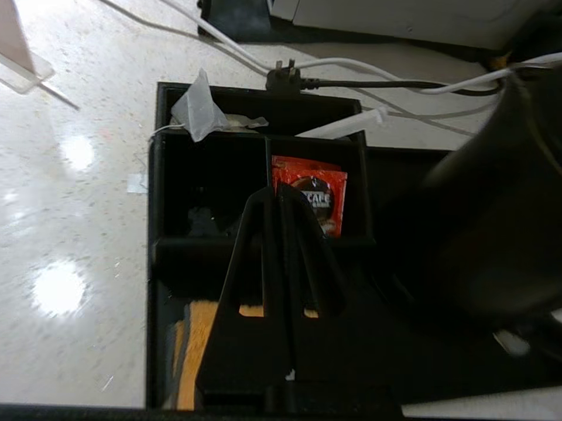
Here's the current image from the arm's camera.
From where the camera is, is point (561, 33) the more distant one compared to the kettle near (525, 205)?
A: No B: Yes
B
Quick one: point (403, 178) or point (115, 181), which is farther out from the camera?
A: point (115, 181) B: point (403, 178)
B
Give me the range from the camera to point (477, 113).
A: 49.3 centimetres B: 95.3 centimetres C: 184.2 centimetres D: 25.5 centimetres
A
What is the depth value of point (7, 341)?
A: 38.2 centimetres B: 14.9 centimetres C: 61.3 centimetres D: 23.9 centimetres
D
